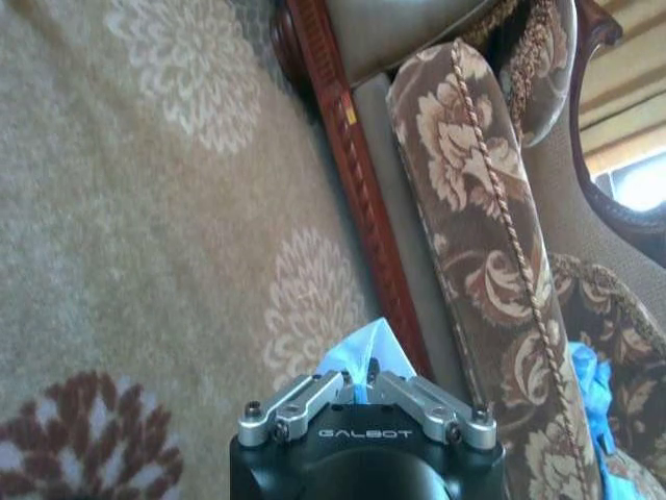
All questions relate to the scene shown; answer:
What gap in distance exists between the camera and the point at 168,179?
511 mm

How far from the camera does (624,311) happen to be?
4.007 feet

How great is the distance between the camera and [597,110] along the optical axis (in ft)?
5.935

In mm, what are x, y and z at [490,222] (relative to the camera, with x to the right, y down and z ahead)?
(309, -46, 681)

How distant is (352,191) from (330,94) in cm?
17.8

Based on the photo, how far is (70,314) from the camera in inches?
14.52

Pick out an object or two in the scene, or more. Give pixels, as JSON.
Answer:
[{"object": "film", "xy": [359, 359]}]

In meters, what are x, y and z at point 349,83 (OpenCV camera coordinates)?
(0.027, -0.294, 0.786)

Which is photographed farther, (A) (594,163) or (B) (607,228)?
(A) (594,163)

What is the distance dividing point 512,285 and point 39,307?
0.756 m

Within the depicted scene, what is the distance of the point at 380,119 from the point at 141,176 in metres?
0.499

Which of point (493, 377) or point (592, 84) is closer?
point (493, 377)

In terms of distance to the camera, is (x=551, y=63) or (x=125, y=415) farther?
(x=551, y=63)

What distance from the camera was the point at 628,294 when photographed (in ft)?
4.071

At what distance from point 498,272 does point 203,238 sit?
57.3 centimetres

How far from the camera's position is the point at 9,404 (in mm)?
316

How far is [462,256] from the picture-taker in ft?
2.322

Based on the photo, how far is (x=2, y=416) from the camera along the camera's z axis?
311mm
